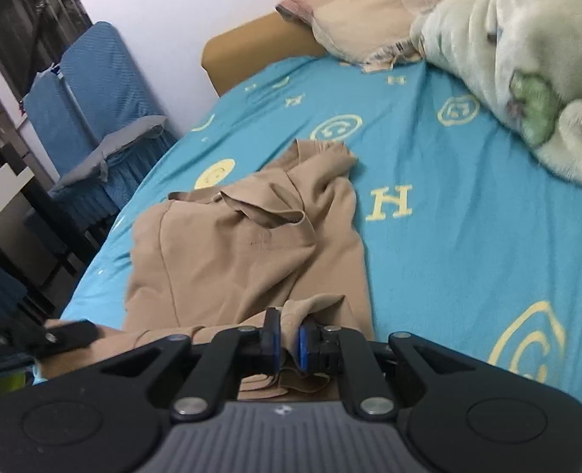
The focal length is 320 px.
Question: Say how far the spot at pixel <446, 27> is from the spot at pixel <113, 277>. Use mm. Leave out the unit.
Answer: 564

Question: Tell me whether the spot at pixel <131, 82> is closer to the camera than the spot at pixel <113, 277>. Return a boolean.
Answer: False

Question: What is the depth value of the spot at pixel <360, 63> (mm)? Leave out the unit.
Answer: 609

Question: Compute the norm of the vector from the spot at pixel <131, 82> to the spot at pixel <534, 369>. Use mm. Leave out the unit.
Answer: 1391

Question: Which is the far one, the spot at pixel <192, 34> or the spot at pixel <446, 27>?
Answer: spot at pixel <192, 34>

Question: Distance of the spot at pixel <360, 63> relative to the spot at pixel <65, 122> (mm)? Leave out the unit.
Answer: 1364

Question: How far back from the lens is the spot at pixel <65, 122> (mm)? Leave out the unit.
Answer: 1174

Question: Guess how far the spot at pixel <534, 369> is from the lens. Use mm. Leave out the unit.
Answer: 134

